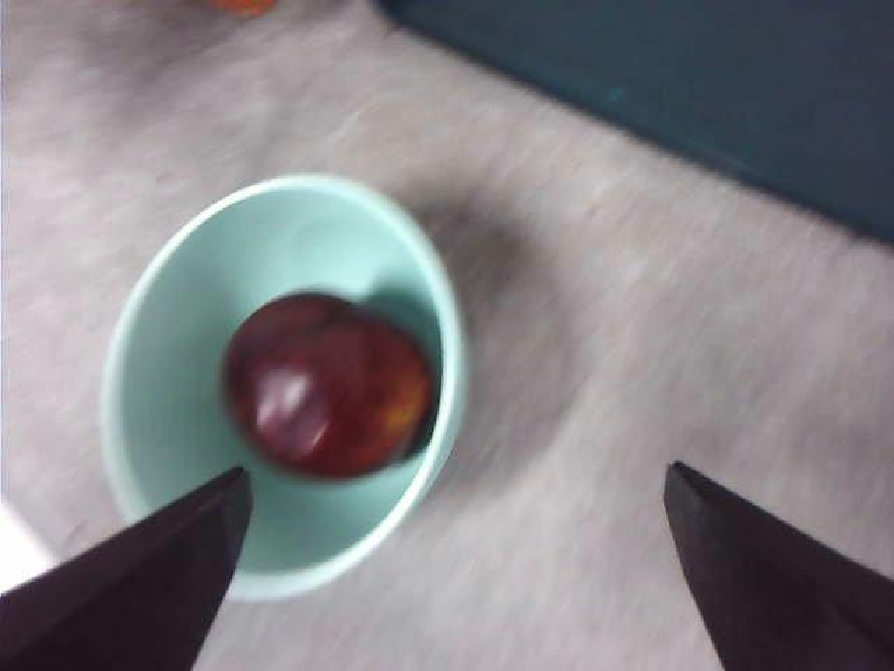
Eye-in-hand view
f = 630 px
If the teal bowl at pixel (302, 231) were dragged vertically to the bottom of the photo, would the bottom-right quarter contain it?

no

Which half of the frame is the worse place to drop a tool that must not touch the part of the teal bowl at pixel (302, 231), right or left?

left

